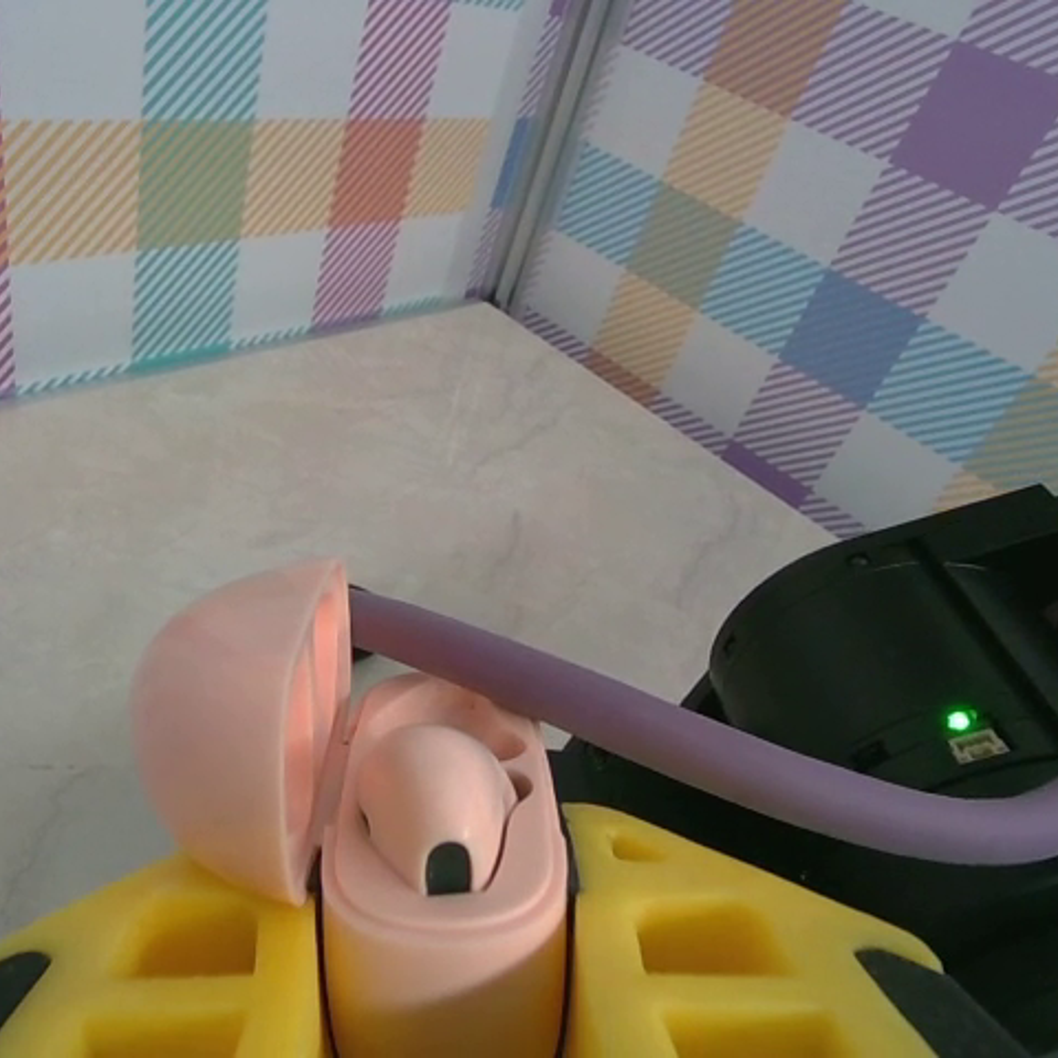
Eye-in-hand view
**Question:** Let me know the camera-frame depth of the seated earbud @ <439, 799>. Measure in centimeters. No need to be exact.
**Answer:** approx. 7 cm

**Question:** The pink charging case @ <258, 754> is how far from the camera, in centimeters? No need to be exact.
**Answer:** approx. 6 cm

